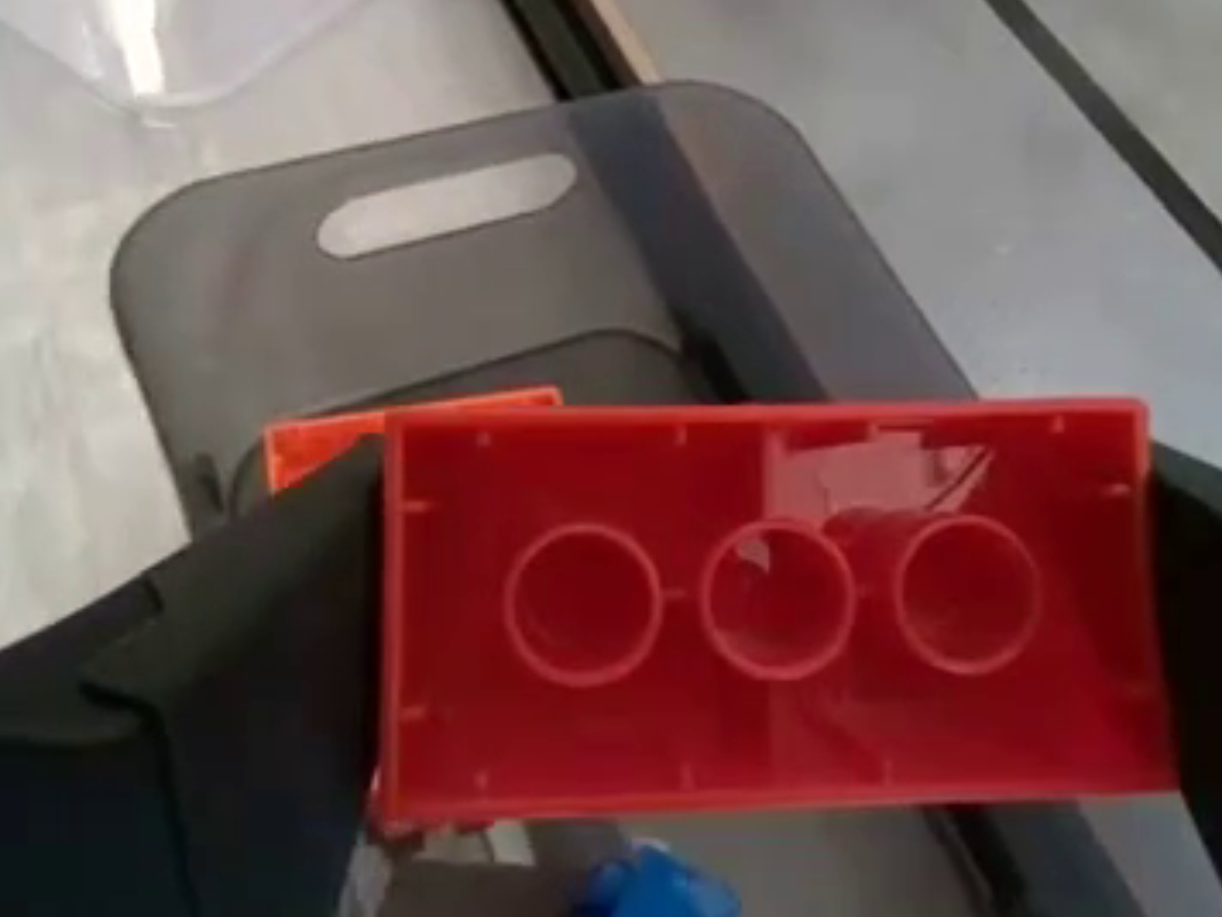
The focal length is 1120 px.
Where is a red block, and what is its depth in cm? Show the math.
Position in the image: (750, 606)
Endpoints: (385, 618), (1150, 602)
Span in the image = √((1150 − 385)² + (618 − 602)²) = 765 px
True span ≈ 6.1 cm
Distance = focal length × true span ÷ span in the image = 1120 × 6.1 ÷ 765 = 8.9 cm
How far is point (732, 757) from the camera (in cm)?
8.4
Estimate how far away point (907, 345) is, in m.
0.227
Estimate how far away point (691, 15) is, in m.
1.500
